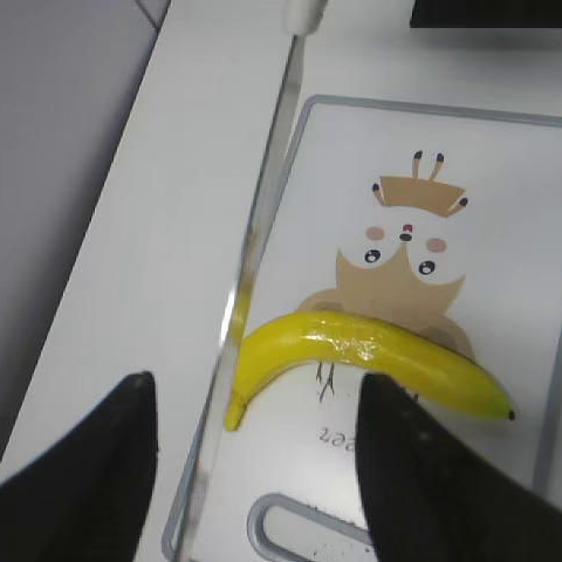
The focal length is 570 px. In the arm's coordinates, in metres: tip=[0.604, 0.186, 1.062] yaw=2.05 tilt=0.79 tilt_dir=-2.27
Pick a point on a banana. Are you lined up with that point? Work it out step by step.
Banana: at (296, 338)
Where the gripper would land, going straight down: (406, 464)
Offset right in the image ≈ -0.058 m
Offset up in the image ≈ 0.075 m
Image right, in the arm's axes = (cos(yaw), sin(yaw)) = (cos(2.05), sin(2.05)) = (-0.461, 0.887)
Image up, in the arm's axes = (-sin(yaw), cos(yaw)) = (-0.887, -0.461)
Move = offset right × image right + offset up × image up = -0.058 × (-0.461, 0.887) + 0.075 × (-0.887, -0.461) = (-0.040, -0.086) m
Target = tip + move = (0.604, 0.186) + (-0.040, -0.086) = (0.564, 0.100) m
Length of the move = √((-0.040)² + (-0.086)²) = 0.095 m
Lined up (within 0.02 m)? 0.095 ≥ 0.02, so no
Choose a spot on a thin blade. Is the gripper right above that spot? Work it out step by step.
Thin blade: at (268, 186)
Where the gripper would land, going straight down: (406, 464)
Offset right in the image ≈ -0.085 m
Offset up in the image ≈ 0.202 m
Image right, in the arm's axes = (cos(yaw), sin(yaw)) = (cos(2.05), sin(2.05)) = (-0.461, 0.887)
Image up, in the arm's axes = (-sin(yaw), cos(yaw)) = (-0.887, -0.461)
Move = offset right × image right + offset up × image up = -0.085 × (-0.461, 0.887) + 0.202 × (-0.887, -0.461) = (-0.140, -0.169) m
Target = tip + move = (0.604, 0.186) + (-0.140, -0.169) = (0.464, 0.017) m
Length of the move = √((-0.140)² + (-0.169)²) = 0.219 m
Lined up (within 0.02 m)? 0.219 ≥ 0.02, so no
